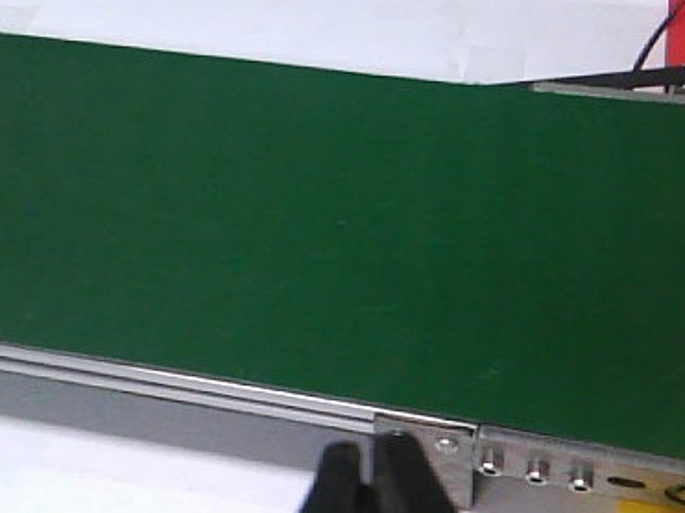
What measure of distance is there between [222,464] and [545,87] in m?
0.200

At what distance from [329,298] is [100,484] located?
0.127 metres

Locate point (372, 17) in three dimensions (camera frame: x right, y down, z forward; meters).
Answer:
(0.016, -0.132, 0.503)

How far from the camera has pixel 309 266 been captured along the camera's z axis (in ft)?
1.079

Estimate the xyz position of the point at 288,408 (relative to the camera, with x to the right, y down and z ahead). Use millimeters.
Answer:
(-18, 51, 305)

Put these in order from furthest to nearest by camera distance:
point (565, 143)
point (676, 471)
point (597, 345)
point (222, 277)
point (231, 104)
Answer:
point (231, 104) → point (565, 143) → point (222, 277) → point (597, 345) → point (676, 471)

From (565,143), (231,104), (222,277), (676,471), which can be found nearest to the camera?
(676,471)

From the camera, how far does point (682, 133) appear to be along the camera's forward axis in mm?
348

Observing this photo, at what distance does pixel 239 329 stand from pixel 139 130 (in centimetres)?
10.6

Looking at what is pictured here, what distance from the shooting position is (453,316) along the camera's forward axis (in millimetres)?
312

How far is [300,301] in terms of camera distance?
1.052 feet

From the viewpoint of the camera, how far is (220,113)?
374mm

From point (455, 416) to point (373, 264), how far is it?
6.5cm

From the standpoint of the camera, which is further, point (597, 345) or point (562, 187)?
point (562, 187)

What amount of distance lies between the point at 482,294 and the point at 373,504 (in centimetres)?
22.7

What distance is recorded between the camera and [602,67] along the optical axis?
467 millimetres

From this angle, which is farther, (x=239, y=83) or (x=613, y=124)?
(x=239, y=83)

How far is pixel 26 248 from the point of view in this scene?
344 mm

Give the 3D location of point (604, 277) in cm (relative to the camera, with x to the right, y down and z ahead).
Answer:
(9.2, 0.7, 31.6)

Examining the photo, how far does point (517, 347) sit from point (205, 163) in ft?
0.470

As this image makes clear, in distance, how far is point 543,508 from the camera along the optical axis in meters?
0.342

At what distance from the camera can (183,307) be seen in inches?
12.73

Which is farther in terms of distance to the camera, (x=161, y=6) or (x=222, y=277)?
(x=161, y=6)
